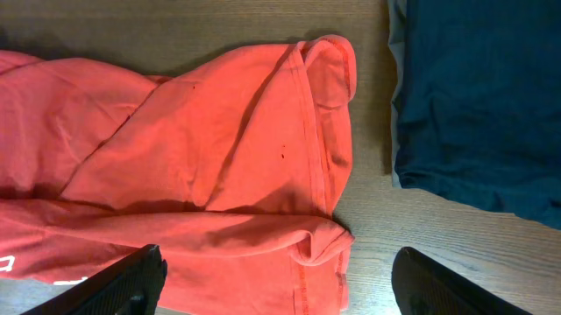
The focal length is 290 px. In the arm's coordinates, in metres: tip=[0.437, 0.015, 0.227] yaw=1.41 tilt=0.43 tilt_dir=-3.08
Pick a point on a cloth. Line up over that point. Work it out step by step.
Cloth: at (194, 163)
Going straight down, the gripper lands at: (299, 186)
Error right in the image ~ -0.123 m
Error up in the image ~ 0.025 m
Image right, in the arm's axes = (cos(yaw), sin(yaw)) = (cos(1.41), sin(1.41)) = (0.160, 0.987)
Image up, in the arm's axes = (-sin(yaw), cos(yaw)) = (-0.987, 0.160)
Move = error right * image right + error up * image up = -0.123 * (0.160, 0.987) + 0.025 * (-0.987, 0.160) = (-0.044, -0.117) m
New position = tip + move = (0.437, 0.015) + (-0.044, -0.117) = (0.393, -0.102) m
Distance to move = sqrt((-0.044)**2 + (-0.117)**2) = 0.125 m
Already lined up (within 0.02 m)? 0.125 >= 0.02, so no
